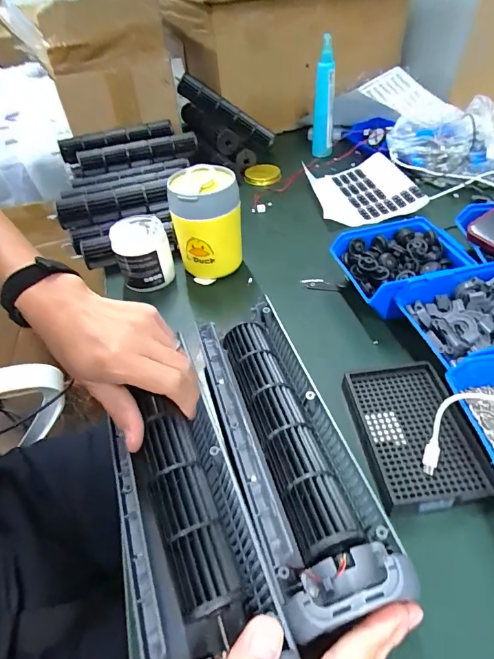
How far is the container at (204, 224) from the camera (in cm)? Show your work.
Edge pixels: (195, 165), (213, 282)
Real span ~ 15.9 cm
Span in pixels = sqrt((213 - 195)**2 + (282 - 165)**2) = 118 px
Focal length ~ 400 px
Distance = focal length * real span / span in pixels = 400 * 15.9 / 118 = 53.9 cm
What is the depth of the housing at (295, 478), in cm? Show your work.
Edge pixels: (205, 322), (355, 621)
Real span ~ 28.0 cm
Span in pixels = sqrt((355 - 205)**2 + (621 - 322)**2) = 335 px
Distance = focal length * real span / span in pixels = 400 * 28.0 / 335 = 33.4 cm
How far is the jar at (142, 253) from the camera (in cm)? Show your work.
Edge pixels: (131, 216), (155, 291)
Real span ~ 10.8 cm
Span in pixels = sqrt((155 - 131)**2 + (291 - 216)**2) = 79 px
Distance = focal length * real span / span in pixels = 400 * 10.8 / 79 = 54.7 cm
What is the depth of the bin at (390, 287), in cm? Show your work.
Edge pixels: (360, 295), (449, 234)
Real span ~ 13.4 cm
Span in pixels = sqrt((449 - 360)**2 + (295 - 234)**2) = 108 px
Distance = focal length * real span / span in pixels = 400 * 13.4 / 108 = 49.6 cm
